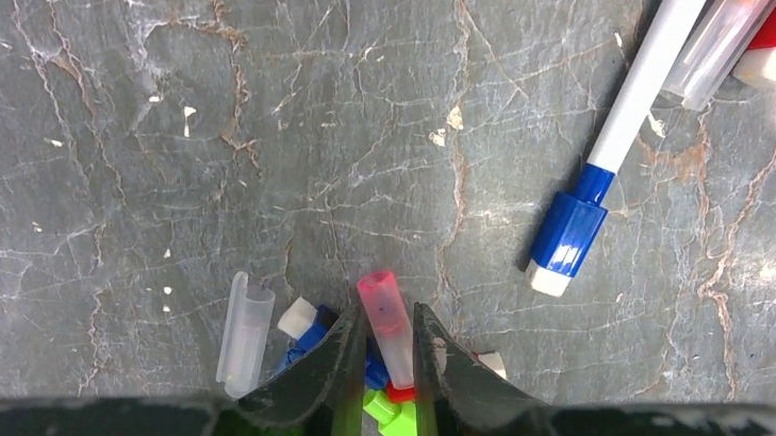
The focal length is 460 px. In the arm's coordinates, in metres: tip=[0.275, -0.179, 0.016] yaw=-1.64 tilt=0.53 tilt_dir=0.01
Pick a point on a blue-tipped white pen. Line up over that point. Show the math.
Blue-tipped white pen: pixel (574, 218)
Where the gripper would land: (388, 312)
Offset right in the image ~ 0.055 m
Offset up in the image ~ 0.033 m
Image right, in the arm's axes = (cos(yaw), sin(yaw)) = (cos(-1.64), sin(-1.64)) = (-0.069, -0.998)
Image up, in the arm's axes = (-sin(yaw), cos(yaw)) = (0.998, -0.069)
Move = offset right * image right + offset up * image up = 0.055 * (-0.069, -0.998) + 0.033 * (0.998, -0.069) = (0.029, -0.057) m
Target = tip + move = (0.275, -0.179) + (0.029, -0.057) = (0.304, -0.236) m
Length of the move = sqrt(0.029**2 + (-0.057)**2) = 0.064 m
Already lined up (within 0.02 m)? 0.064 >= 0.02, so no
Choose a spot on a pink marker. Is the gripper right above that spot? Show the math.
Pink marker: pixel (379, 292)
Where the gripper would land: (388, 312)
Offset right in the image ~ -0.002 m
Offset up in the image ~ 0.007 m
Image right, in the arm's axes = (cos(yaw), sin(yaw)) = (cos(-1.64), sin(-1.64)) = (-0.069, -0.998)
Image up, in the arm's axes = (-sin(yaw), cos(yaw)) = (0.998, -0.069)
Move = offset right * image right + offset up * image up = -0.002 * (-0.069, -0.998) + 0.007 * (0.998, -0.069) = (0.007, 0.002) m
Target = tip + move = (0.275, -0.179) + (0.007, 0.002) = (0.282, -0.177) m
Length of the move = sqrt(0.007**2 + 0.002**2) = 0.007 m
Lined up (within 0.02 m)? 0.007 < 0.02, so yes
